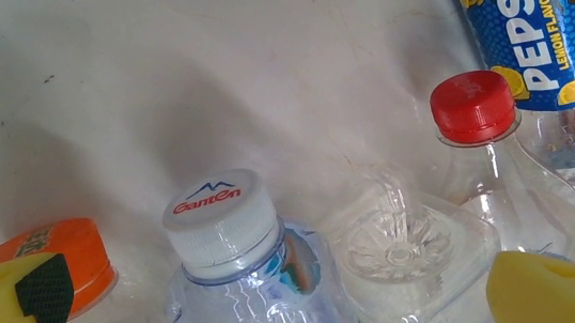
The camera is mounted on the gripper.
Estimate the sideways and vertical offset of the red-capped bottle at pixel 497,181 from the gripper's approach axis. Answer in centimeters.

Move the gripper 9.7 cm to the right and 3.2 cm down.

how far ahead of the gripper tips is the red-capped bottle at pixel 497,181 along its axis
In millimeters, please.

Still 84 mm.

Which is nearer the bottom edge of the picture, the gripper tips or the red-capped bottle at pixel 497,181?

The gripper tips are closer to the bottom edge than the red-capped bottle at pixel 497,181.

